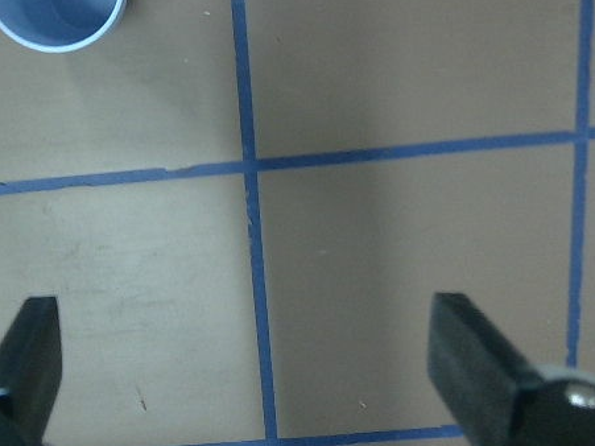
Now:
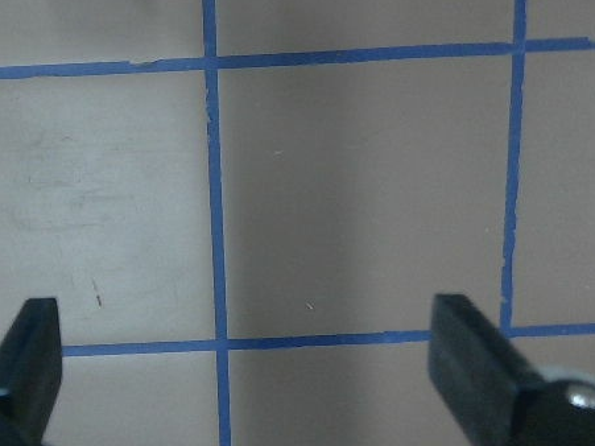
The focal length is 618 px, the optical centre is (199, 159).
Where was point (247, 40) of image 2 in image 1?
[287, 141]
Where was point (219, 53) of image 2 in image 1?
[258, 155]
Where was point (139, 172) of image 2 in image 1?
[179, 278]
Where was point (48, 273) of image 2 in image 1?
[91, 380]
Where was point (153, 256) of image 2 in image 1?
[198, 360]
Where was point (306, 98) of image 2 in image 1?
[352, 197]
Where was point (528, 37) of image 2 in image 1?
[591, 124]
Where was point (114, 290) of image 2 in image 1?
[159, 395]
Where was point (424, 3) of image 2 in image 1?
[476, 94]
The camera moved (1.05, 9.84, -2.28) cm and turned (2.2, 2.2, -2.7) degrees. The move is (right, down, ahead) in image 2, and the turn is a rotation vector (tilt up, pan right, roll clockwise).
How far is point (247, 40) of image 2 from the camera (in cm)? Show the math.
In image 1: (287, 141)
Lens distortion: small
Without the rotation = (287, 141) rotated by (-2.2, -2.2, 2.7) degrees = (263, 168)
Shift in y = 168 - 40 = 128 px
Pixels from centre = 168 - 159 = 9 px
Depth = (focal length * move down - pixels from centre * move ahead) / shift = (618 * 9.84 - 9 * (-2.28)) / 128 = (6081.12 - (-20.52)) / 128 = 6101.64 / 128 = 47.7 cm
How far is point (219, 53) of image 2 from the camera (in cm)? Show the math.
In image 1: (258, 155)
Lens distortion: small
Without the rotation = (258, 155) rotated by (-2.2, -2.2, 2.7) degrees = (234, 181)
Shift in y = 181 - 53 = 128 px
Pixels from centre = 181 - 159 = 22 px
Depth = (focal length * move down - pixels from centre * move ahead) / shift = (618 * 9.84 - 22 * (-2.28)) / 128 = (6081.12 - (-50.16)) / 128 = 6131.28 / 128 = 47.9 cm
